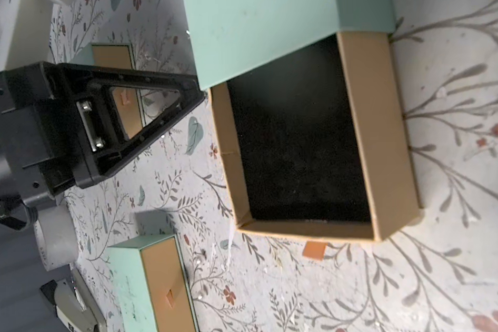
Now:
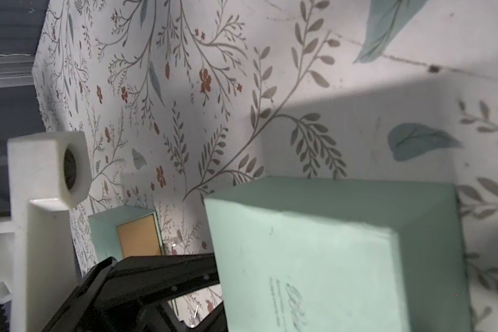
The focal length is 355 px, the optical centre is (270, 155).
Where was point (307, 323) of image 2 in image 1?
out of view
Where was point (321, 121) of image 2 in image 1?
out of view
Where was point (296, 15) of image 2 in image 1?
out of view
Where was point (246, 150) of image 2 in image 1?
out of view
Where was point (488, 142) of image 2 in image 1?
out of view
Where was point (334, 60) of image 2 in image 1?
out of view
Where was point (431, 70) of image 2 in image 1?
out of view
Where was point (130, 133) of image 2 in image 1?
out of view
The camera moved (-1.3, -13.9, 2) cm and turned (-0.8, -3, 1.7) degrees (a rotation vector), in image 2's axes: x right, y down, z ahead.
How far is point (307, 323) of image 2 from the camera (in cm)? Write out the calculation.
In image 1: out of view, so can't triangulate
Estimated depth ≈ 11.4 cm
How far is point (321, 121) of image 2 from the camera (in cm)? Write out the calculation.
In image 1: out of view, so can't triangulate
Estimated depth ≈ 14.2 cm
